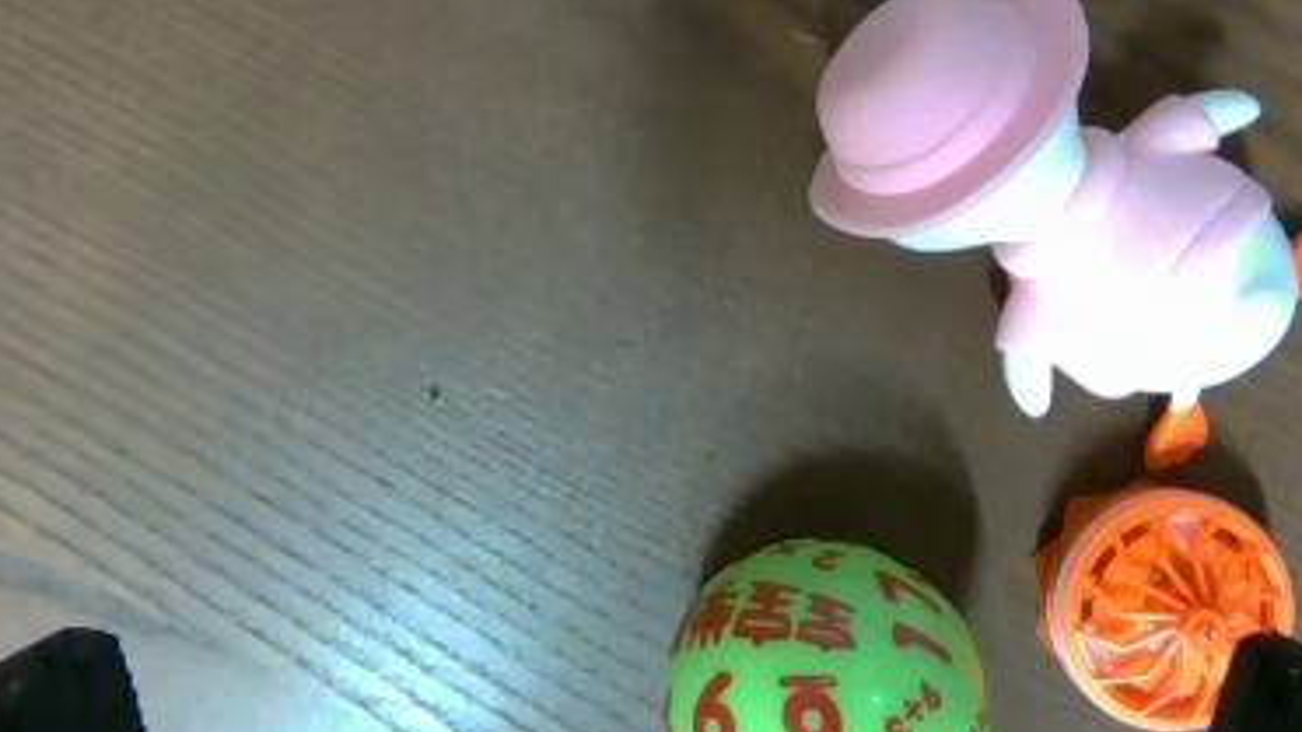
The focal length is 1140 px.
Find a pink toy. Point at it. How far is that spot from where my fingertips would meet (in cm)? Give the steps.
Where the fingertips would meet: at (636, 693), depth: about 9.5 cm
Pink toy: at (1160, 274), depth: about 22.2 cm
Forward = object depth - fingertip depth = 22.2 - 9.5 = 12.7 cm
Right of the fingertips: about 10.1 cm
Down from the fingertips: about -3.7 cm
Total distance = sqrt(forward^2 + right^2 + down^2) = sqrt(12.7^2 + 10.1^2 + (-3.7)^2) = 16.6 cm
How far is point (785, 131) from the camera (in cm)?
26.7
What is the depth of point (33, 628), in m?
0.27
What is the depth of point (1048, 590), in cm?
25.3
